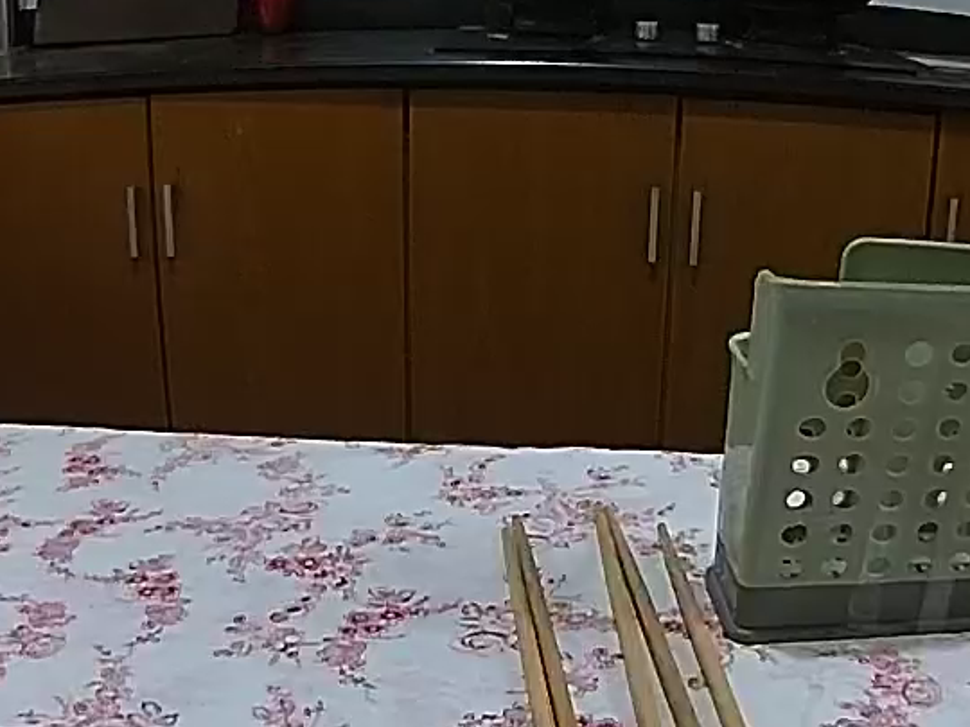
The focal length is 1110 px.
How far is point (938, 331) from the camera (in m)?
0.37
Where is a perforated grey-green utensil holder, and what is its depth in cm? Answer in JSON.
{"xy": [899, 413], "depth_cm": 38.2}
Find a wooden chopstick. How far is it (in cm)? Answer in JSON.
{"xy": [688, 600], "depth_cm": 43.0}
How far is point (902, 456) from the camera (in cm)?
39.2
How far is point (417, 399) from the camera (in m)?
1.67
